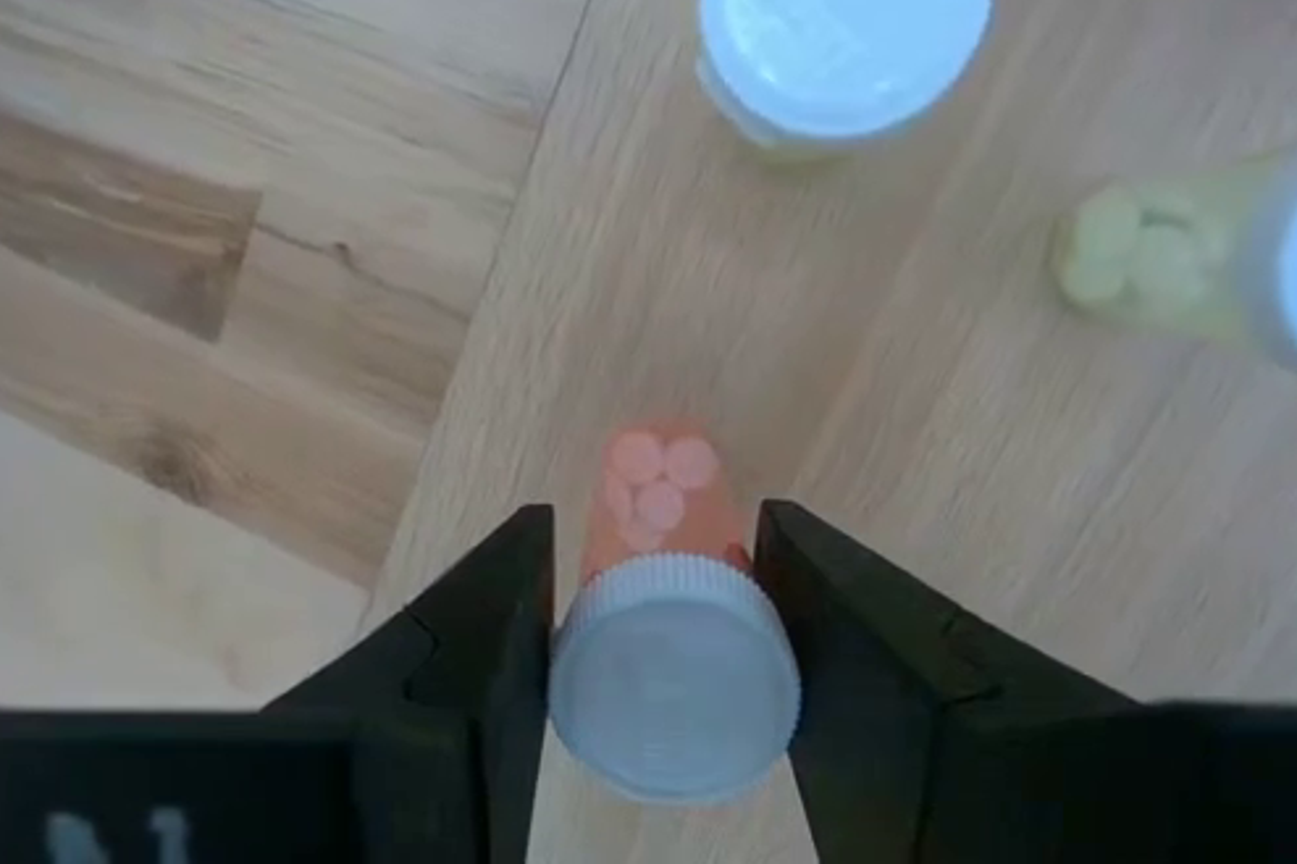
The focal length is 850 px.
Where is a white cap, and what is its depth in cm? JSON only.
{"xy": [673, 684], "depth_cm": 8.6}
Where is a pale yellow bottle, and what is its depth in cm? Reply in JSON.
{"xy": [1237, 256], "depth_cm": 8.2}
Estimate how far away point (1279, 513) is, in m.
0.13
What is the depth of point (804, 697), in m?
0.09
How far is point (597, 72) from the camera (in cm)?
14.1
